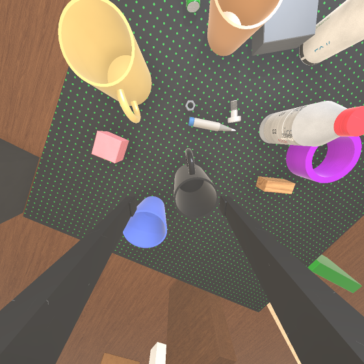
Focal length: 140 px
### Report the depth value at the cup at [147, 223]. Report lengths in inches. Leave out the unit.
12.2

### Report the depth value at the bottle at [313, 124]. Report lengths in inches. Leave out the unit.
7.0

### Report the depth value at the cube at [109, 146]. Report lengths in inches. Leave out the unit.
9.6

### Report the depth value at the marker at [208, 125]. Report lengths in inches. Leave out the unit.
10.4

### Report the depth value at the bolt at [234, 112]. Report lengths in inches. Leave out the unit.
10.1

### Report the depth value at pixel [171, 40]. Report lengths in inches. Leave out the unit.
9.3

